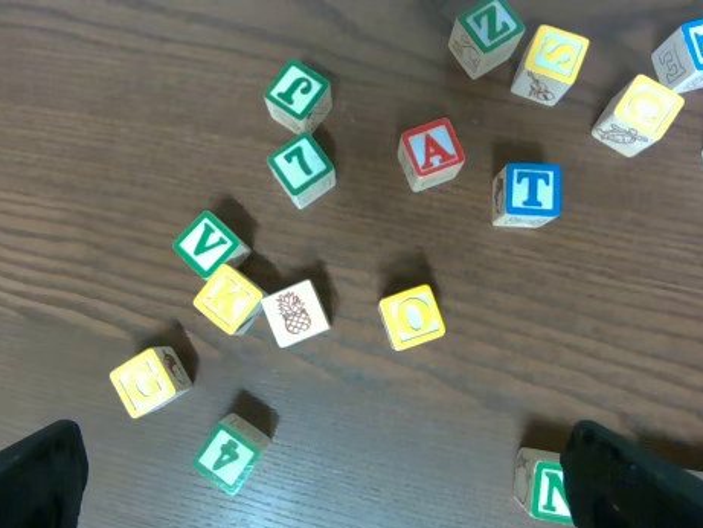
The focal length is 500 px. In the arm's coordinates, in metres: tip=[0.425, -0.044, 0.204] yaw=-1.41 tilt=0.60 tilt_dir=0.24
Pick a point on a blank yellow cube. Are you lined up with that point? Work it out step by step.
Blank yellow cube: at (151, 380)
Going straight down, the gripper lands at: (334, 380)
Error right in the image: about -0.102 m
Error up in the image: about 0.000 m
Image right, in the arm's axes = (cos(yaw), sin(yaw)) = (cos(-1.41), sin(-1.41)) = (0.160, -0.987)
Image up, in the arm's axes = (-sin(yaw), cos(yaw)) = (0.987, 0.160)
Move = error right * image right + error up * image up = -0.102 * (0.160, -0.987) + 0.000 * (0.987, 0.160) = (-0.016, 0.101) m
New position = tip + move = (0.425, -0.044) + (-0.016, 0.101) = (0.409, 0.057) m
Length of the move = sqrt((-0.016)^2 + 0.101^2) = 0.102 m
Lined up (within 0.02 m)? 0.102 >= 0.02, so no
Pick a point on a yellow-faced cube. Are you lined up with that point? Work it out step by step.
Yellow-faced cube: at (409, 310)
Going straight down, the gripper lands at: (334, 380)
Error right in the image: about 0.042 m
Error up in the image: about 0.041 m
Image right, in the arm's axes = (cos(yaw), sin(yaw)) = (cos(-1.41), sin(-1.41)) = (0.160, -0.987)
Image up, in the arm's axes = (-sin(yaw), cos(yaw)) = (0.987, 0.160)
Move = error right * image right + error up * image up = 0.042 * (0.160, -0.987) + 0.041 * (0.987, 0.160) = (0.047, -0.035) m
New position = tip + move = (0.425, -0.044) + (0.047, -0.035) = (0.472, -0.079) m
Length of the move = sqrt(0.047^2 + (-0.035)^2) = 0.059 m
Lined up (within 0.02 m)? 0.059 >= 0.02, so no
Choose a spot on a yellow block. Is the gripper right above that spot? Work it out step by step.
Yellow block: at (557, 46)
Going straight down, the gripper lands at: (334, 380)
Error right in the image: about 0.130 m
Error up in the image: about 0.194 m
Image right, in the arm's axes = (cos(yaw), sin(yaw)) = (cos(-1.41), sin(-1.41)) = (0.160, -0.987)
Image up, in the arm's axes = (-sin(yaw), cos(yaw)) = (0.987, 0.160)
Move = error right * image right + error up * image up = 0.130 * (0.160, -0.987) + 0.194 * (0.987, 0.160) = (0.212, -0.097) m
New position = tip + move = (0.425, -0.044) + (0.212, -0.097) = (0.637, -0.141) m
Length of the move = sqrt(0.212^2 + (-0.097)^2) = 0.233 m
Lined up (within 0.02 m)? 0.233 >= 0.02, so no
